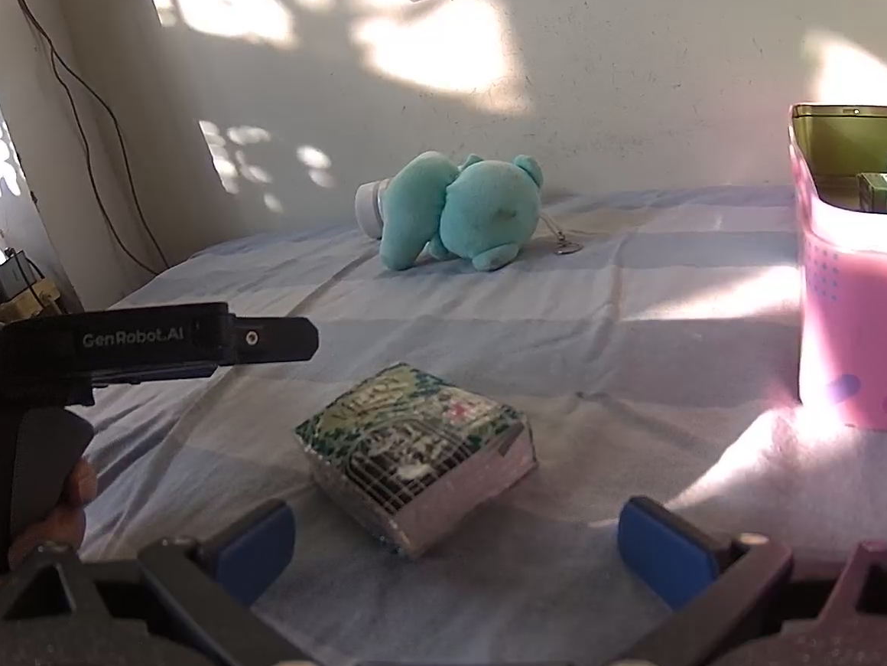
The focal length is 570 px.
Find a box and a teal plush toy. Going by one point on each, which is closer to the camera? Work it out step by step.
Box: pixel (405, 451), depth ≈ 17.3 cm
Teal plush toy: pixel (478, 213), depth ≈ 35.2 cm
Compare the depths: 17.3 < 35.2
Answer: box
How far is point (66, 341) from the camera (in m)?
0.154
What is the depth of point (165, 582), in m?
0.075
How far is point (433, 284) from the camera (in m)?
0.362
